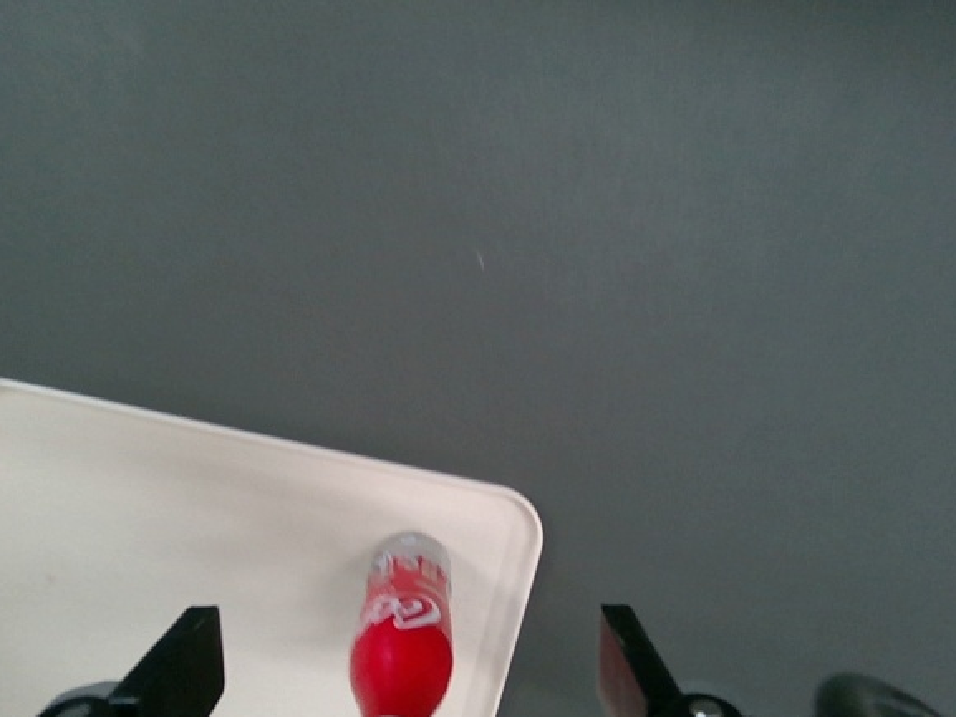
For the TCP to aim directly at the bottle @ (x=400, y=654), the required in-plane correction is 0 inches to the left and 3 inches down.
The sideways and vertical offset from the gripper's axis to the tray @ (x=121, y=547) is 8 inches to the left and 3 inches down.
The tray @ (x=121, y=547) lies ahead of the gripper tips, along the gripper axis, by 10 inches.
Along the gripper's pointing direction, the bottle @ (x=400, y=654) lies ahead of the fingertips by 5 inches.
